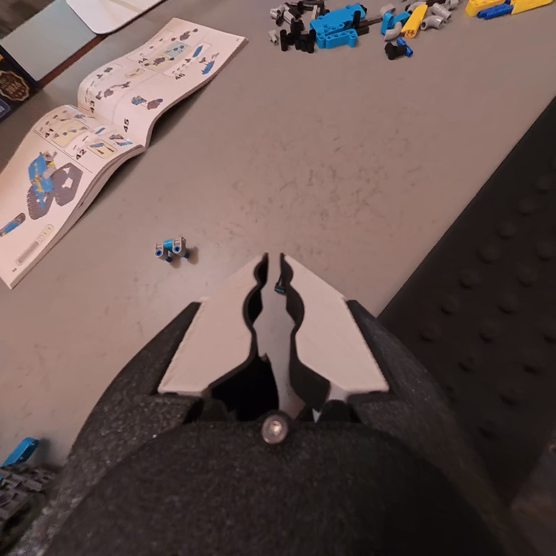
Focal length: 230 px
Query: Estimate the distance from the camera to pixel [345, 245].
Result: Approx. 18.6 cm.
Query: In this image, which is closer: pixel [226, 266] or pixel [124, 58]?
Result: Pixel [226, 266].
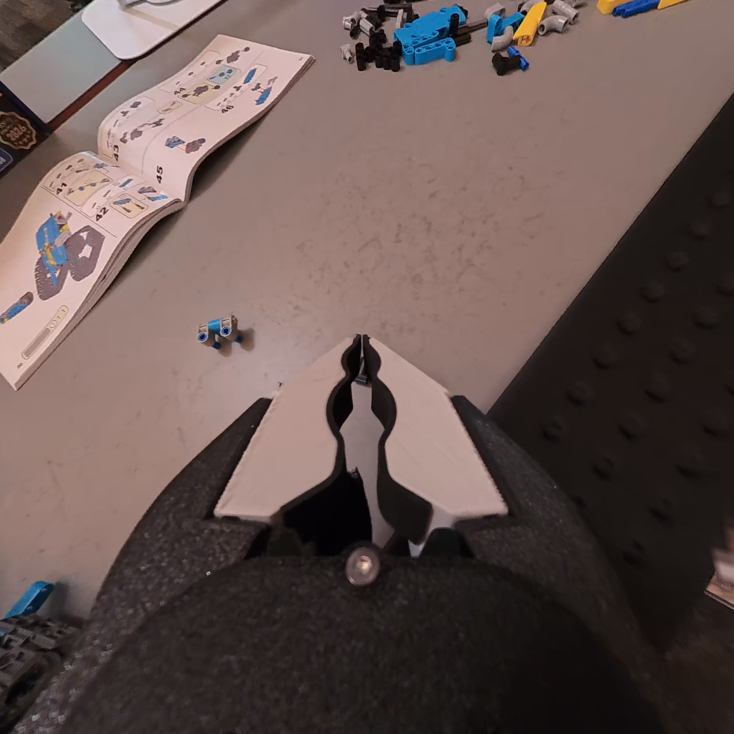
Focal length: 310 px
Query: Estimate the distance from the camera to pixel [443, 442].
Result: Approx. 8.0 cm.
Query: In this image, which is closer: pixel [720, 599] or pixel [451, 310]?
Result: Pixel [720, 599].
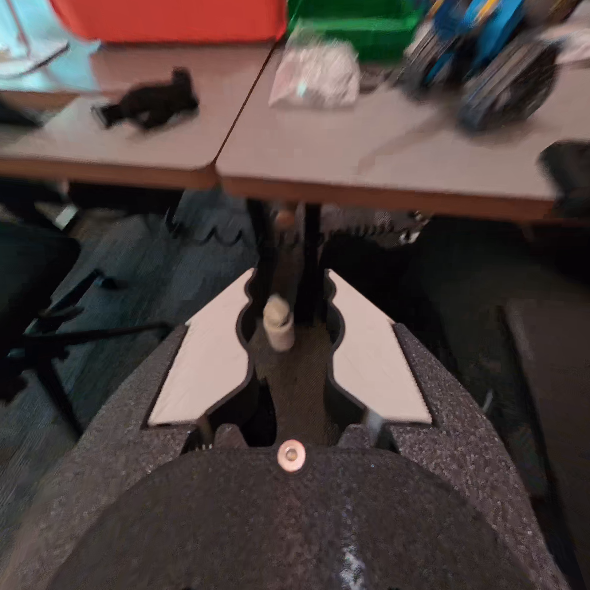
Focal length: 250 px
Query: Estimate the distance from the camera to pixel [502, 403].
Result: Approx. 34.4 cm.
Query: In this image, which is closer: pixel [577, 342] or pixel [59, 176]?
Result: Pixel [577, 342].
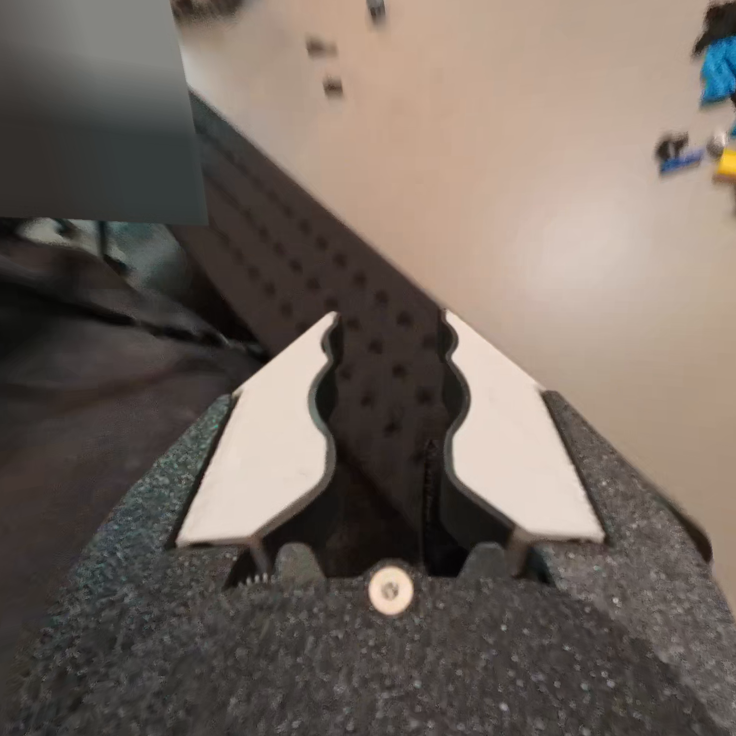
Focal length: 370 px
Query: Estimate the distance from the camera to pixel [702, 257].
Result: Approx. 19.2 cm.
Query: In this image, which is closer: pixel [495, 391] or pixel [149, 715]?
Result: Pixel [149, 715].
